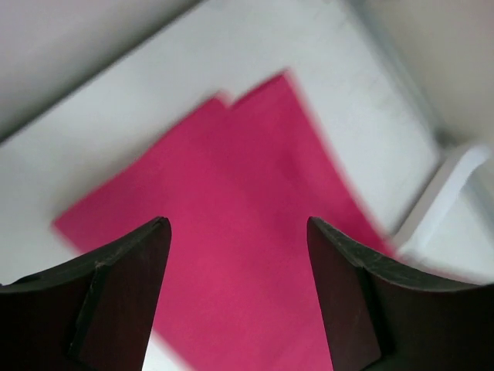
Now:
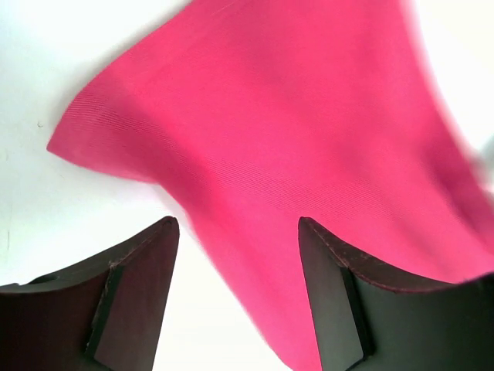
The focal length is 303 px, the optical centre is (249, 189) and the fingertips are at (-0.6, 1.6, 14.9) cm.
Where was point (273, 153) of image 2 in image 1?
[234, 224]
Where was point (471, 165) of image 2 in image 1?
[384, 240]
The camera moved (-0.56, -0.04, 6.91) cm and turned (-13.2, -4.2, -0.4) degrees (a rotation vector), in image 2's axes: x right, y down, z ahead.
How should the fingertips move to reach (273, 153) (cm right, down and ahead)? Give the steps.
Same point in image 1: (234, 224)
Lens distortion: too large to triangulate
Depth by eye ~ 23.0 cm
Right of the camera = (x - centre x) * depth / focal length = (273 - 249) * 23.0 / 303 = 1.8 cm
Down from the camera = (y - centre y) * depth / focal length = (153 - 189) * 23.0 / 303 = -2.7 cm
Offset = (right, down, depth) - fingertips = (1.8, -2.7, 23.0) - (-0.6, 1.6, 14.9) = (2.4, -4.3, 8.1) cm
Between the fingers? no
